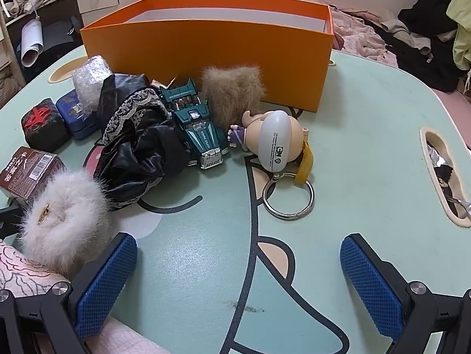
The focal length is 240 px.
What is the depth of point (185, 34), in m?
0.170
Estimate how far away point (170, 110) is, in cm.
14.5
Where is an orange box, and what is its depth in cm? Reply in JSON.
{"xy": [167, 37], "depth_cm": 17.6}
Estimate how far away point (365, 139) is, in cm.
16.8
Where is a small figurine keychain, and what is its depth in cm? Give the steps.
Position in the image: (272, 135)
Opposite edges: (256, 115), (310, 211)
Apparent size = √((310 - 256)² + (211 - 115)²) = 110 px
Physical size ≈ 6.3 cm
Distance from the camera = focal length · physical size / apparent size = 240 · 6.3 / 110 = 13.7 cm
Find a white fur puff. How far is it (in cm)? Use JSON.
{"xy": [65, 233], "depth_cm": 8.9}
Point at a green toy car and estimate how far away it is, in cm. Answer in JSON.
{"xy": [191, 113], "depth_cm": 14.5}
